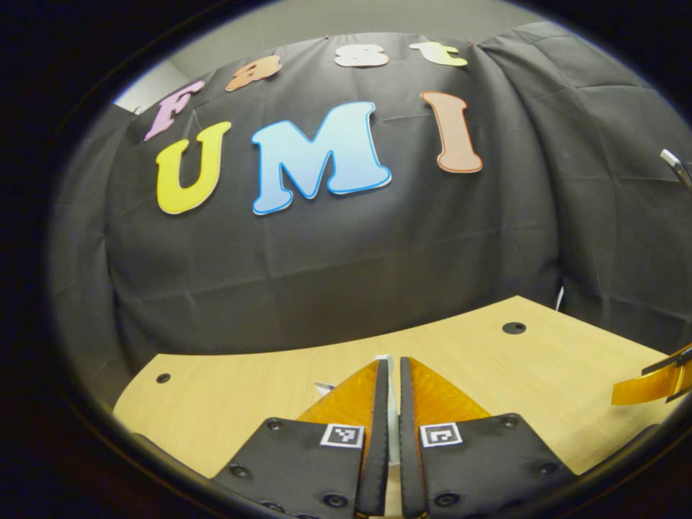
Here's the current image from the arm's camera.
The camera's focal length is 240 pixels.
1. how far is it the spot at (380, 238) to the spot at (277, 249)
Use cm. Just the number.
27.8
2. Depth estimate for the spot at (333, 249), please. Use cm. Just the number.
59.6
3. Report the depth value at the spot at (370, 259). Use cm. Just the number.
59.9
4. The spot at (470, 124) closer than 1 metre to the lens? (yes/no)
yes
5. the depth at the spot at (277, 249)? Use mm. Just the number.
611
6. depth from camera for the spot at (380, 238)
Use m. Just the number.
0.602
